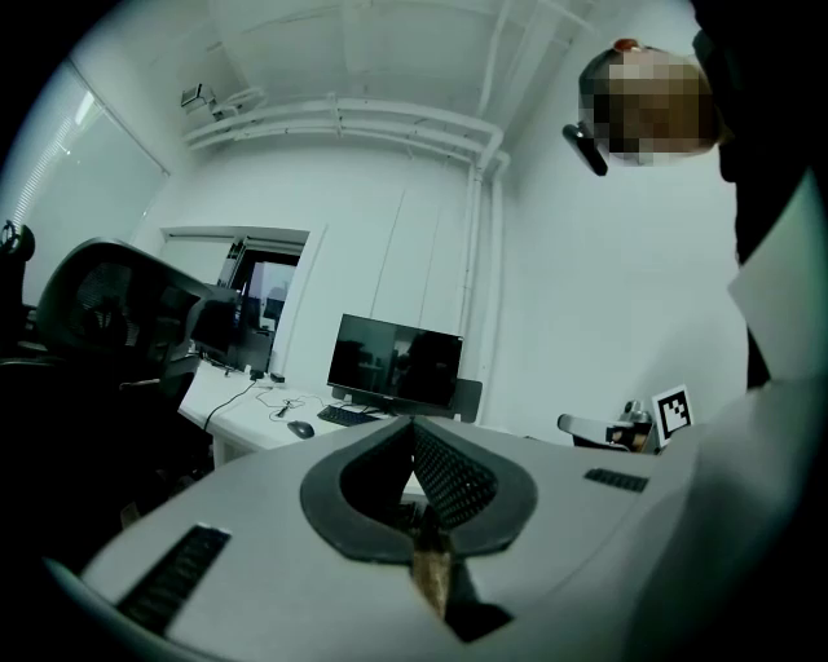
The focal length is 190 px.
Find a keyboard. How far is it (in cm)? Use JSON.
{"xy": [334, 414], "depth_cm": 75.5}
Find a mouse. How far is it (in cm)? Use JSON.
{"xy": [300, 428], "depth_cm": 52.8}
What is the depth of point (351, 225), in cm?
126.3
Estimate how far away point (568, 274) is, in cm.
89.8
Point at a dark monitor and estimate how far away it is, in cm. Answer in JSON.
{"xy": [383, 360], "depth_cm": 92.8}
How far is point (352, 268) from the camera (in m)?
1.218
